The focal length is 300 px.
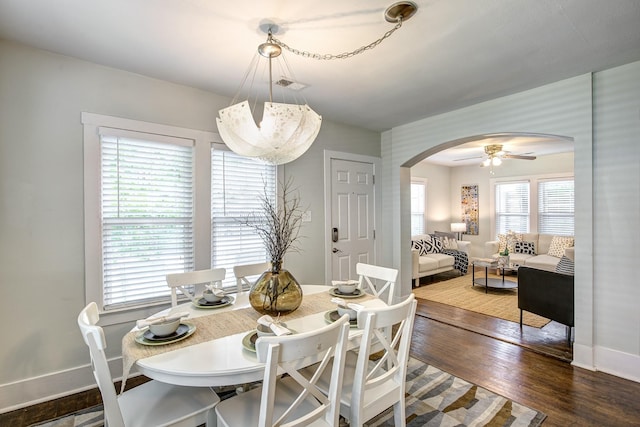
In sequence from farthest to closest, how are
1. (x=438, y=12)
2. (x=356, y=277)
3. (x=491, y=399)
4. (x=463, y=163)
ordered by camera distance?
(x=463, y=163), (x=356, y=277), (x=491, y=399), (x=438, y=12)

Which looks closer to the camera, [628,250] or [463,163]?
[628,250]

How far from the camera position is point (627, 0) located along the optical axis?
67.7 inches

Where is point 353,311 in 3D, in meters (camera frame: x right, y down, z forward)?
(0.20, 0.59, 1.81)

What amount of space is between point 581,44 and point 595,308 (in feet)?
7.16

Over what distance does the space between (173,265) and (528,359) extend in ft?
11.2

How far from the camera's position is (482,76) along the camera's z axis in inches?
105

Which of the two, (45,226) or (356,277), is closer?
(45,226)

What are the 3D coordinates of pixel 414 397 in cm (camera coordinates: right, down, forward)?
(70, 137, 225)

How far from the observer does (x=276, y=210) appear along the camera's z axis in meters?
3.46

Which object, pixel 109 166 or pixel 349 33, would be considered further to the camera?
pixel 109 166

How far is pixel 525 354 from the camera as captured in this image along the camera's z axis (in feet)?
9.61

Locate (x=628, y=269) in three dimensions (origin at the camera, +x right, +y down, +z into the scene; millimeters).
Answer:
(2578, 468, 2527)

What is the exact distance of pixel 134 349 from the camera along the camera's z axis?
1461 millimetres

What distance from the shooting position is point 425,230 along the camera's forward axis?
7.49 meters

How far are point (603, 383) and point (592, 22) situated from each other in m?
2.70

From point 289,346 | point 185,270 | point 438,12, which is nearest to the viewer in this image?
point 289,346

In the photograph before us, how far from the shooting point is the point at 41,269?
2.23m

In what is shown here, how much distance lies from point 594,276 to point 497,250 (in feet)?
14.3

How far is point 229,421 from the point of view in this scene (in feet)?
4.52

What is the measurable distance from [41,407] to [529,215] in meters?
8.21

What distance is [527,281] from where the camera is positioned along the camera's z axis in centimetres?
339

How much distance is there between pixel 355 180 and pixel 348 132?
0.67 metres
